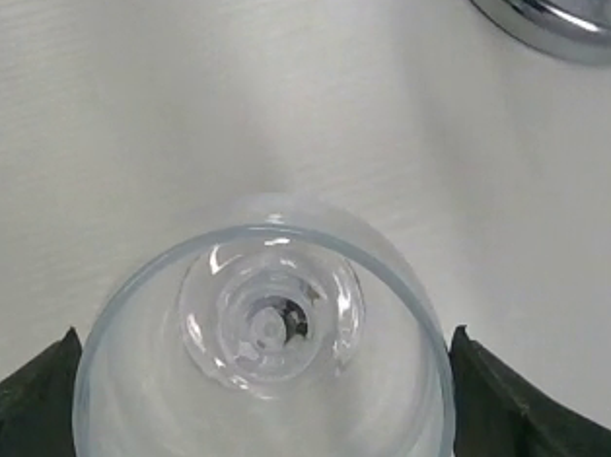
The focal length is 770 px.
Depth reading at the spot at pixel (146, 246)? 31.6 centimetres
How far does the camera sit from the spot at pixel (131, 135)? 31.7 centimetres
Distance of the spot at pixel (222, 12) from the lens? 31.8 centimetres
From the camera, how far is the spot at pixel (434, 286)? 31.8 centimetres
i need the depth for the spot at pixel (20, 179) 31.5 centimetres
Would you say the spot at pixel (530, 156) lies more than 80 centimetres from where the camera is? No
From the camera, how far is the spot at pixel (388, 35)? 31.9 centimetres
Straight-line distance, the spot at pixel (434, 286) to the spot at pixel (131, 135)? 14.1 centimetres
